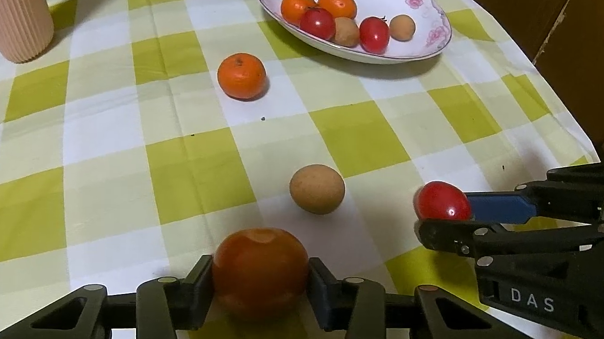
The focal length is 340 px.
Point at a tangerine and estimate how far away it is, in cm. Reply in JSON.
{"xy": [241, 76], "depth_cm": 21.1}
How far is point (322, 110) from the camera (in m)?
0.231
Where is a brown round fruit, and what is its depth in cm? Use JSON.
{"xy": [317, 189], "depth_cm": 17.6}
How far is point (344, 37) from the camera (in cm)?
24.4
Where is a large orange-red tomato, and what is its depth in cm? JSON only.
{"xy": [260, 273], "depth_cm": 12.3}
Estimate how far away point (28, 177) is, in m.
0.181
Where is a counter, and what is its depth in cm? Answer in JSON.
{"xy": [91, 162], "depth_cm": 19.2}
